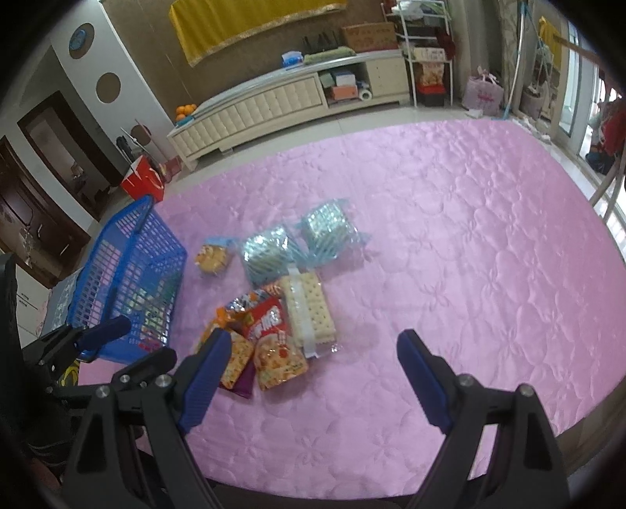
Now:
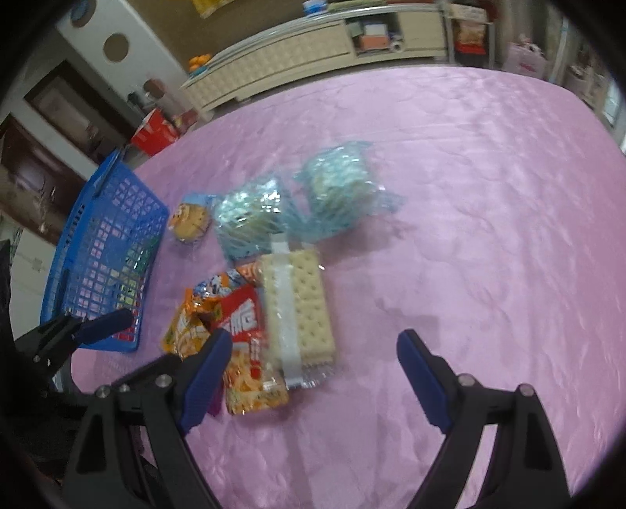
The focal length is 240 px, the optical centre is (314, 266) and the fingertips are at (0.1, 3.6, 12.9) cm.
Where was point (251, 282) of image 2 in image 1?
[273, 296]
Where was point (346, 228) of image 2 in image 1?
[334, 257]
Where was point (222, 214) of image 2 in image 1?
[247, 252]
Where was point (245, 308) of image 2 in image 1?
[271, 312]
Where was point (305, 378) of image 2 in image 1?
[317, 352]
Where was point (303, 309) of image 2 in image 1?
[313, 308]
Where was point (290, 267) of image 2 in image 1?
[301, 283]
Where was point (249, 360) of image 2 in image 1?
[278, 345]
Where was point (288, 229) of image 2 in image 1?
[296, 260]
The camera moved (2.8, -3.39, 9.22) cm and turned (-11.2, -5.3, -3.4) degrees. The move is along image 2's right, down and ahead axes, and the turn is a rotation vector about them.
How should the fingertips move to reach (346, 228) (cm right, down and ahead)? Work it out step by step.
Same point in image 1: (334, 257)
Lens distortion: small
Without the rotation = (334, 257) rotated by (11.2, 5.3, 3.4) degrees = (359, 211)
Disparity in y = 211 - 228 = -17 px
Pixels from centre = 211 - 266 = -55 px
Depth = (focal length * move down - pixels from centre * move ahead) / disparity = (240 * (-3.39) - (-55) * 9.22) / (-17) = (-813.6 - (-507.1)) / (-17) = -306.5 / (-17) = 18.0 cm
Right of the camera = (x - centre x) * depth / focal length = (346 - 314) * 18.0 / 240 = 2.4 cm
Down from the camera = (y - centre y) * depth / focal length = (228 - 266) * 18.0 / 240 = -2.9 cm
From the fingertips = (right, down, depth) - fingertips = (2.4, -2.9, 18.0) - (0.1, 3.6, 12.9) = (2.3, -6.5, 5.1) cm
Would closing now pinch that exact spot? no
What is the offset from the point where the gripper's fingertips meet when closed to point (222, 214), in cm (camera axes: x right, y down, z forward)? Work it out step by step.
Same point in image 1: (247, 252)
Lens distortion: too large to triangulate
Estimated depth ~ 20.0 cm
Right of the camera ~ -8.3 cm
Down from the camera ~ -4.7 cm
From the fingertips = (right, down, depth) - fingertips = (-8.3, -4.7, 20.0) - (0.1, 3.6, 12.9) = (-8.4, -8.3, 7.1) cm
Would closing now pinch that exact spot? no
